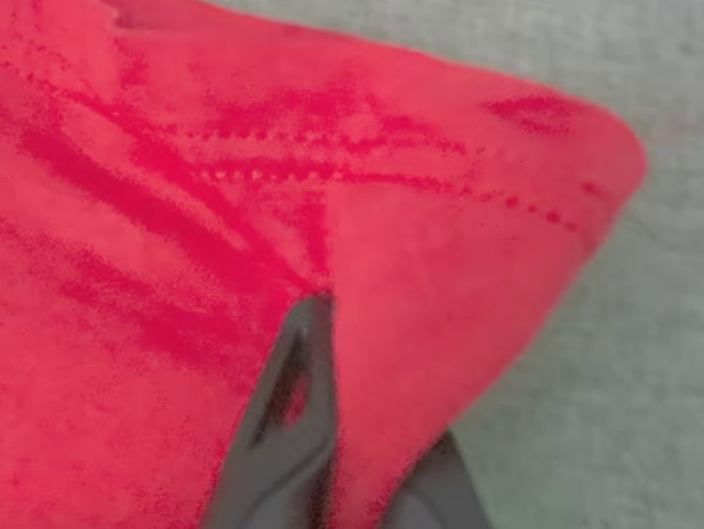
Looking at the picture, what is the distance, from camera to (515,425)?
0.456 feet

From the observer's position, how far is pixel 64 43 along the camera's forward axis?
137mm

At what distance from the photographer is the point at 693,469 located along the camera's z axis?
139 mm

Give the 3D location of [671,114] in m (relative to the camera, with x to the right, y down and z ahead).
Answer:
(0.058, -0.027, 0.151)

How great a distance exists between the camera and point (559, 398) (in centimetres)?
14.0

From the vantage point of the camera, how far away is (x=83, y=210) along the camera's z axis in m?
0.131

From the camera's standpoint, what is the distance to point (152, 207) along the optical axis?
0.425 ft

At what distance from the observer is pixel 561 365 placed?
0.466 feet

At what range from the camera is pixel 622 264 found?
0.478ft

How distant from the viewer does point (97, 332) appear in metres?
0.126
